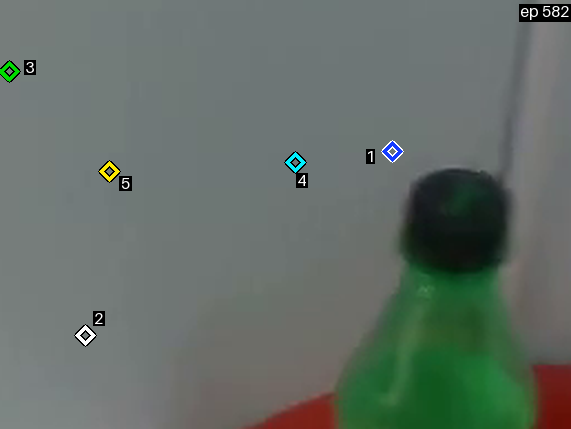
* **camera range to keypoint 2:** 54.7 centimeters
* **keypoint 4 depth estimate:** 52.5 centimeters
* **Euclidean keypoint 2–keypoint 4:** 11.2 centimeters
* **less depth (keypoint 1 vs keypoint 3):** Keypoint 3
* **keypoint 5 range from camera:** 50.0 centimeters
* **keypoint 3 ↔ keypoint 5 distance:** 5.7 centimeters
